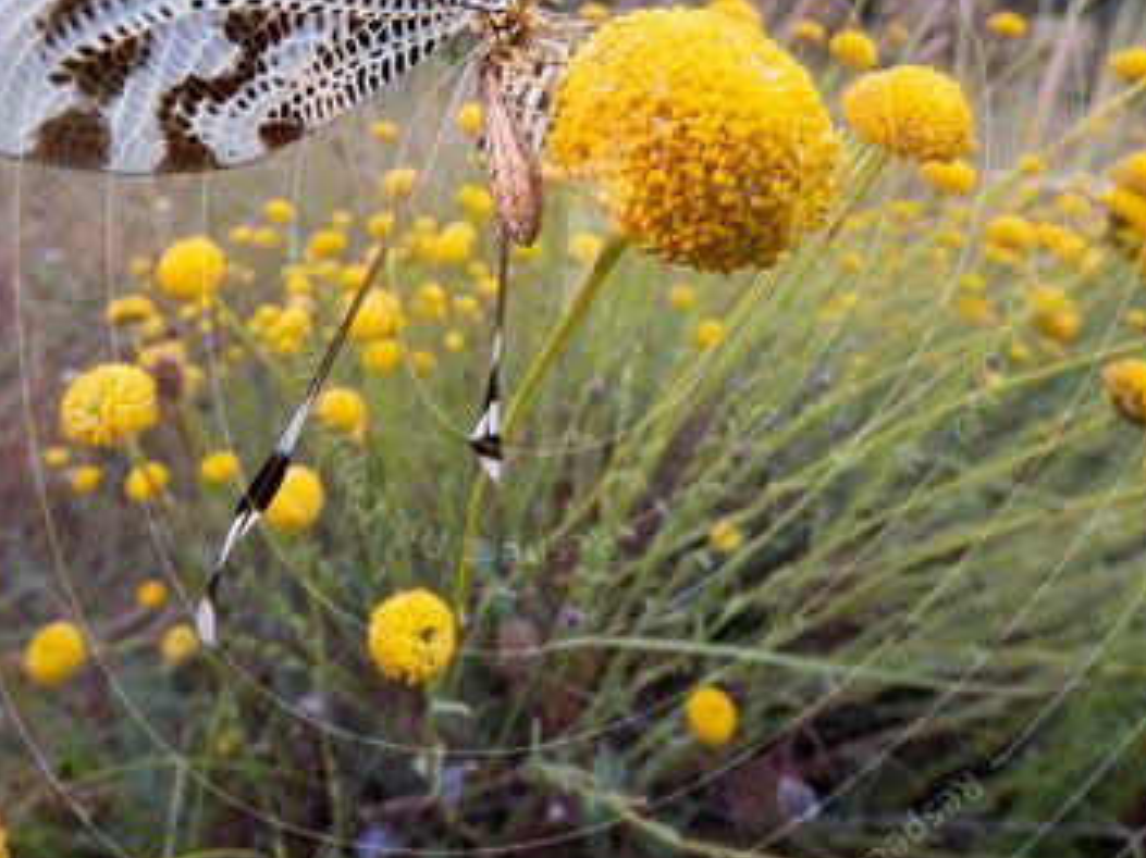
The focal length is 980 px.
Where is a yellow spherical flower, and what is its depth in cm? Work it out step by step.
Pixel: (697, 138)
Edges: (569, 63), (824, 216)
Size in pixels = √((824 - 569)² + (216 - 63)²) = 297 px
True size ≈ 1.1 cm
Distance = focal length · true size / size in pixels = 980 · 1.1 / 297 = 3.6 cm
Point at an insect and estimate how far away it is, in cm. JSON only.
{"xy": [200, 79], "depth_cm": 4.6}
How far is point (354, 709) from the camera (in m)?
0.066
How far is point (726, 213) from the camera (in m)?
0.036
